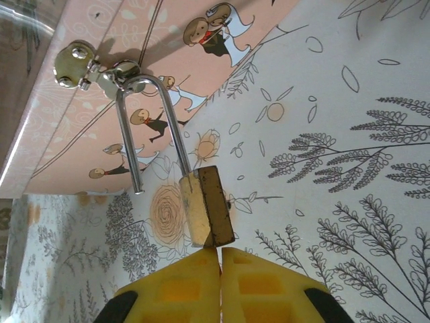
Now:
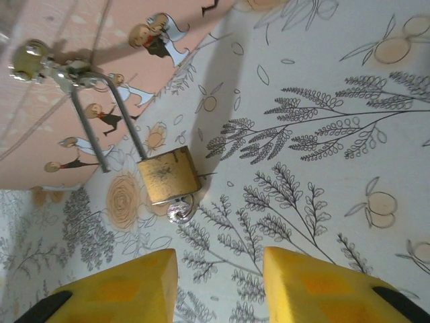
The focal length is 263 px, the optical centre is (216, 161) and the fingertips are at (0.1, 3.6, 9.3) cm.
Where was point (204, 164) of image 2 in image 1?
[265, 184]
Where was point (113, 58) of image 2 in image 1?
[165, 59]
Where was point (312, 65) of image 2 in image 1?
[427, 68]
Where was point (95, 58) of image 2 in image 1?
[144, 59]
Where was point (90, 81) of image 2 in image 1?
[138, 85]
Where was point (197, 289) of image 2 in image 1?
out of view
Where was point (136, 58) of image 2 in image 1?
[189, 58]
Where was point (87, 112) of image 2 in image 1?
[134, 118]
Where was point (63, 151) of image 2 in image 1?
[107, 157]
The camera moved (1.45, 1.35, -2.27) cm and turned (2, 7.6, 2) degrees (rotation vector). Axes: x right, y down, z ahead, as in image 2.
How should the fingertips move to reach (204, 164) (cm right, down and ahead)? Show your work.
Match in image 1: (265, 184)
Lens distortion: small
With the camera's turn undone = (265, 184) rotated by (-2, -7.6, -2) degrees = (231, 192)
Disparity in y = 192 - 164 = 28 px
Pixels from centre = 192 - 161 = 31 px
Depth = (focal length * move down - pixels from centre * move ahead) / disparity = (263 * 1.35 - 31 * (-2.27)) / 28 = (355.05 - (-70.37)) / 28 = 425.42 / 28 = 15.2 cm
Right of the camera = (x - centre x) * depth / focal length = (204 - 216) * 15.2 / 263 = -0.7 cm
Down from the camera = (y - centre y) * depth / focal length = (164 - 161) * 15.2 / 263 = 0.2 cm
Offset = (right, down, depth) - fingertips = (-0.7, 0.2, 15.2) - (0.1, 3.6, 9.3) = (-0.8, -3.4, 5.9) cm
Would closing now pinch that exact spot? no
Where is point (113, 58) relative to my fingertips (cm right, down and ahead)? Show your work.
Match in image 1: (165, 59)
Lens distortion: small
With the camera's turn undone = (165, 59) rotated by (-2, -7.6, -2) degrees = (125, 68)
Disparity in x = 125 - 113 = 12 px
Pixels from centre = 125 - 216 = -91 px
Depth = (focal length * move right - pixels from centre * move ahead) / disparity = (263 * 1.45 - (-91) * (-2.27)) / 12 = (381.35 - 206.57) / 12 = 174.78 / 12 = 14.6 cm
Right of the camera = (x - centre x) * depth / focal length = (113 - 216) * 14.6 / 263 = -5.7 cm
Down from the camera = (y - centre y) * depth / focal length = (58 - 161) * 14.6 / 263 = -5.7 cm
Offset = (right, down, depth) - fingertips = (-5.7, -5.7, 14.6) - (0.1, 3.6, 9.3) = (-5.8, -9.3, 5.3) cm
Would closing now pinch that exact spot? no
